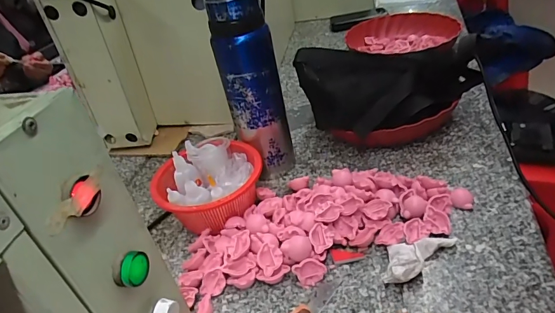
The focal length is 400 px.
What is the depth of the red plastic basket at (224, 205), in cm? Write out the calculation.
Edges: (149, 188), (256, 188)
True size ≈ 14.8 cm
Apparent size = 256 − 149 = 107 px
Distance from the camera = focal length × true size / apparent size = 400 × 14.8 / 107 = 55.3 cm
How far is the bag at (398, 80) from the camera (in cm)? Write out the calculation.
Edges: (302, 91), (482, 77)
True size ≈ 27.6 cm
Apparent size = √((482 − 302)² + (91 − 77)²) = 181 px
Distance from the camera = focal length × true size / apparent size = 400 × 27.6 / 181 = 61.0 cm
